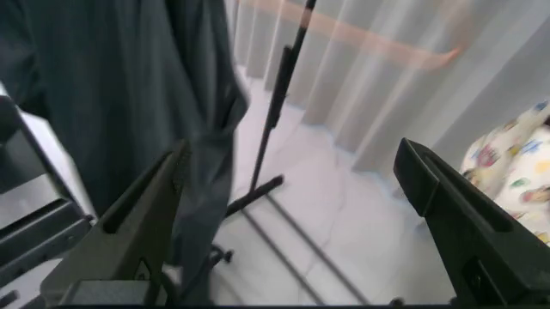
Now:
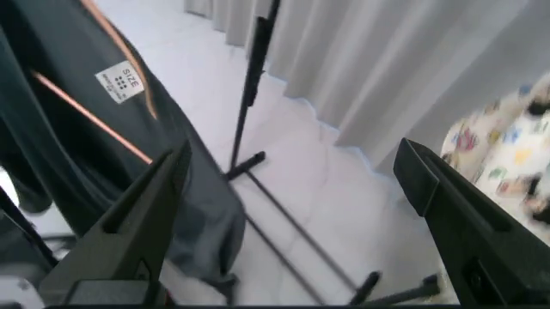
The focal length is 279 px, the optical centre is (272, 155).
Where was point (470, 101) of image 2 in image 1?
[486, 125]
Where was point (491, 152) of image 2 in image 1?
[512, 165]
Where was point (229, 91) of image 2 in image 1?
[249, 118]
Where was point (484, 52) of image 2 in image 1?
[496, 78]
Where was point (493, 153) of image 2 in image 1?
[514, 165]
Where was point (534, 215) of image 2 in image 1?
out of view
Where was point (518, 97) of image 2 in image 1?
[534, 114]
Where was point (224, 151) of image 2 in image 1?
[246, 173]
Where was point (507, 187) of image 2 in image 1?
[530, 196]
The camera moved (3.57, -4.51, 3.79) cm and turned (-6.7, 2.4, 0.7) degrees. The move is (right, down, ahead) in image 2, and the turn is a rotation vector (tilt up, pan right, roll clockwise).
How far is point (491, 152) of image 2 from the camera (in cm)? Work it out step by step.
In image 1: (512, 165)
Lens distortion: too large to triangulate
Depth by eye ≈ 52.4 cm
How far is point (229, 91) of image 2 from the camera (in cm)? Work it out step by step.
In image 1: (249, 118)
Lens distortion: small
Without the rotation = (249, 118) rotated by (6.7, -2.4, -0.7) degrees = (236, 84)
Parallax in x = 236 - 229 = 7 px, too small to triangulate
Depth by eye ≈ 156.2 cm
